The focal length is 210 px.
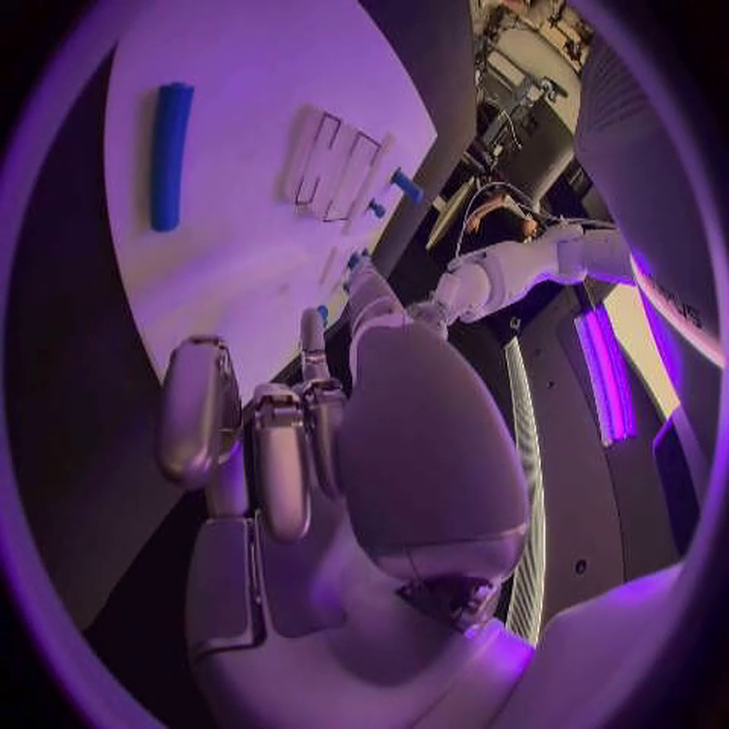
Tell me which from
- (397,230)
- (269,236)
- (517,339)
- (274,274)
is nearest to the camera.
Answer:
(269,236)

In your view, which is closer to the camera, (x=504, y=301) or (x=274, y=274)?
(x=274, y=274)

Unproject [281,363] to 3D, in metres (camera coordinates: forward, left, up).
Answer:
(0.347, 0.137, 0.001)

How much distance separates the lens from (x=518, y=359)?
217.9 cm

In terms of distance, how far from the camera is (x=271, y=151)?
0.092 metres

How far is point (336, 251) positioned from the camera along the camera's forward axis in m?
0.254

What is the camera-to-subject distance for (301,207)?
0.149m

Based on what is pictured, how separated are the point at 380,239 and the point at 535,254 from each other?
35.8cm

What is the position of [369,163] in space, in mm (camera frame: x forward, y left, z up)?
(150, -9, 145)

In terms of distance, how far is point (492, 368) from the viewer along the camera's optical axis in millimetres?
2047

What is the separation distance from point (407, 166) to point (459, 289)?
0.654ft

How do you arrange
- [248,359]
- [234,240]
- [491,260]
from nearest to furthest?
[234,240], [248,359], [491,260]

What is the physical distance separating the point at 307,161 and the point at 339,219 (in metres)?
0.068

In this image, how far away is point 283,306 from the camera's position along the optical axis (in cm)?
23.2

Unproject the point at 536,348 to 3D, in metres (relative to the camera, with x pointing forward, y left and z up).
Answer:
(1.922, -2.148, 0.156)

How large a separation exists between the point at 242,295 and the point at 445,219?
165.2cm

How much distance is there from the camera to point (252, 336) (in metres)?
0.212

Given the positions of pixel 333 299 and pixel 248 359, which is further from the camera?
pixel 333 299

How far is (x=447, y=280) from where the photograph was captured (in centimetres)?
35.5

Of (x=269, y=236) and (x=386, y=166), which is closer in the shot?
(x=269, y=236)

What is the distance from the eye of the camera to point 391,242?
1.579 feet

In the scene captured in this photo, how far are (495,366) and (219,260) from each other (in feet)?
8.630

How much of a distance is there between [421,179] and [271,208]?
1.170 ft
